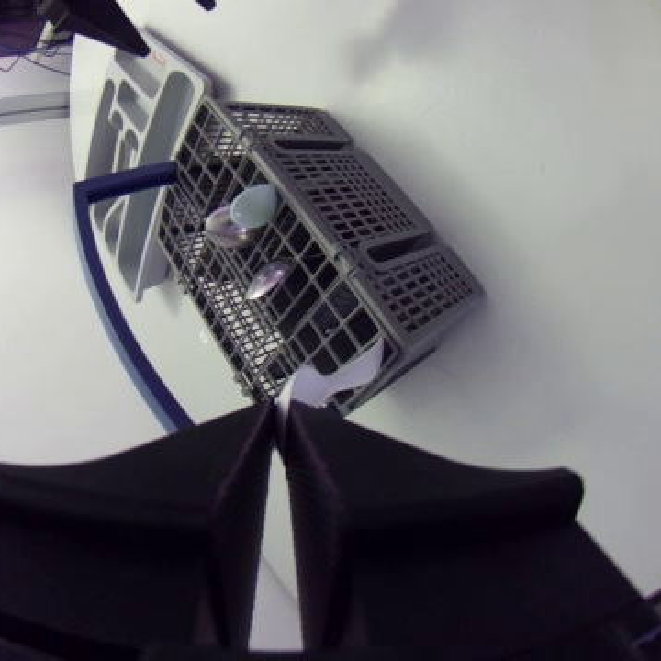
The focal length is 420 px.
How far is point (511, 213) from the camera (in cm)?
24.2
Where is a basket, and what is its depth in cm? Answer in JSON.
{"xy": [379, 285], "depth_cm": 21.8}
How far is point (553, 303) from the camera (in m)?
0.233
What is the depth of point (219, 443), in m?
0.071
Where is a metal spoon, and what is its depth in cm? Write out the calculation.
Position in the image: (268, 276)
Endpoints: (247, 299), (288, 259)
Span in the image = √((288 − 247)² + (299 − 259)²) = 57 px
Physical span ≈ 3.2 cm
Depth = focal length × physical span ÷ span in the image = 420 × 3.2 ÷ 57 = 23.6 cm
